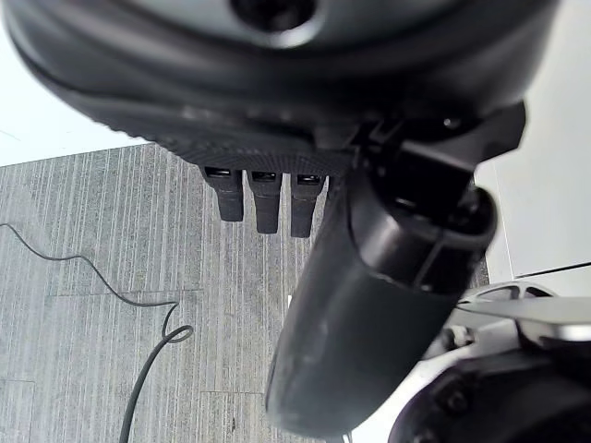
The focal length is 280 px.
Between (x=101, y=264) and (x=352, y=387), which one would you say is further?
(x=101, y=264)

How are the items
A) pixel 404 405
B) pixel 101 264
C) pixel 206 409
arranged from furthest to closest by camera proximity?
1. pixel 101 264
2. pixel 206 409
3. pixel 404 405

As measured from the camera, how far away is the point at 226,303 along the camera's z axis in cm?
75.0

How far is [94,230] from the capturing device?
90.1cm

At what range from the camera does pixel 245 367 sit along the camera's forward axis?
0.696 meters

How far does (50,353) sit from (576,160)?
1263 mm

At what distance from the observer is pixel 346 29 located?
40 millimetres

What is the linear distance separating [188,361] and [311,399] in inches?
30.55

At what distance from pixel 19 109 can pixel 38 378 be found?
751 millimetres

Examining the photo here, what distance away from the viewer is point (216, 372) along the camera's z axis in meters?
0.710

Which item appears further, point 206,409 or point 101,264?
point 101,264

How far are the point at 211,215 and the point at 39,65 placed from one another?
2.629ft

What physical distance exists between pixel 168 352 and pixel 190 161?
817 millimetres

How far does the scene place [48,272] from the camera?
90.1cm

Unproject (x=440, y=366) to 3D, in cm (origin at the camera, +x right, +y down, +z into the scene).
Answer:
(4.5, 4.6, 9.6)

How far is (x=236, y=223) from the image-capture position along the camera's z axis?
79.2 cm

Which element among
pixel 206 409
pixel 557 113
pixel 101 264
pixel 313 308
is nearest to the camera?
pixel 313 308

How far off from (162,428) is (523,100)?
918 millimetres

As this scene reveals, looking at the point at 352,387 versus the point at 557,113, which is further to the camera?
the point at 557,113

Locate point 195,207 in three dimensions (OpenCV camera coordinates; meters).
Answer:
(-0.332, -0.073, 0.833)

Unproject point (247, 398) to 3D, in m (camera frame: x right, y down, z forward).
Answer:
(-0.145, 0.398, 0.675)

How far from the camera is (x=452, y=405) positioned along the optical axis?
89 millimetres

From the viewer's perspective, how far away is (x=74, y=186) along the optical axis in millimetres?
959
